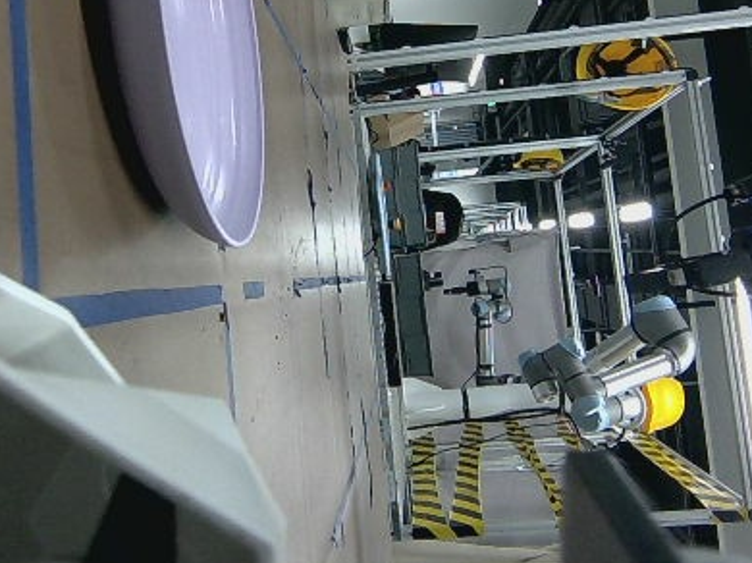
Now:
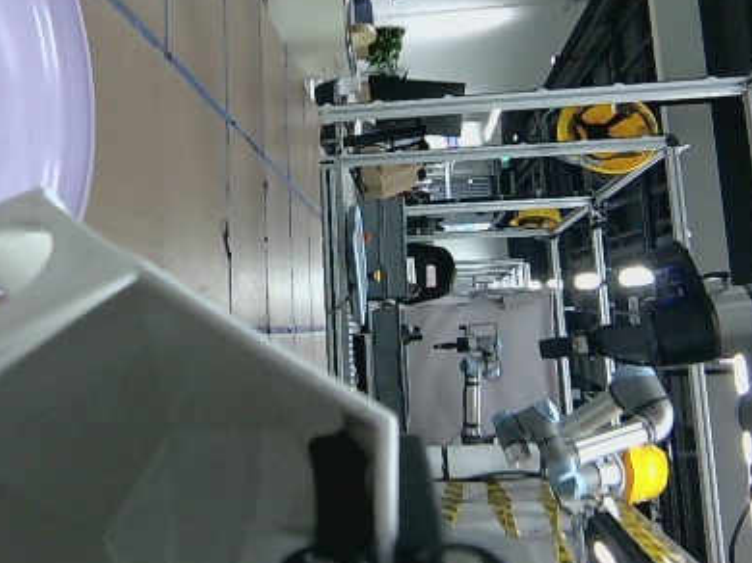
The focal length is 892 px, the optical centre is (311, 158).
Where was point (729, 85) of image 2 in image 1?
out of view
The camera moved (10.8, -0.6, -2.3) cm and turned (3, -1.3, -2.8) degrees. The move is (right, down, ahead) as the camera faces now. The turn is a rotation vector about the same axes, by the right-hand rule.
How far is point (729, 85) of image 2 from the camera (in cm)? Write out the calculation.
Match in image 1: out of view, so can't triangulate
Depth ≈ 179.7 cm
